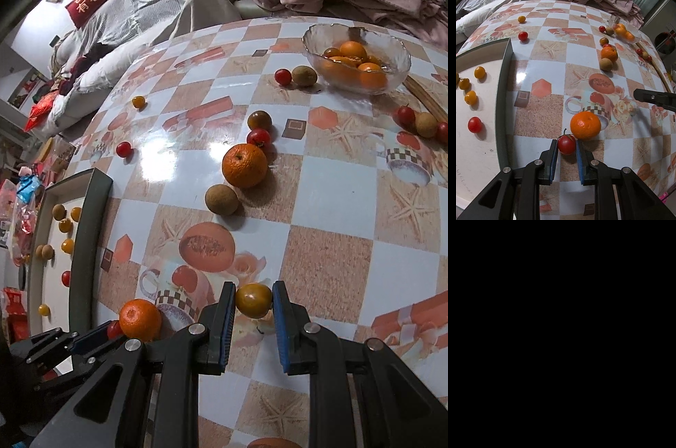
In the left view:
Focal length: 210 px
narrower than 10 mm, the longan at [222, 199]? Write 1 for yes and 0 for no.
0
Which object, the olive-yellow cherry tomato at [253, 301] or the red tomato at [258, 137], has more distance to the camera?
the red tomato
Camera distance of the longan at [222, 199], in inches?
about 6.2 in
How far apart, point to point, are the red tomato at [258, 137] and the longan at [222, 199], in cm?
about 6.3 cm
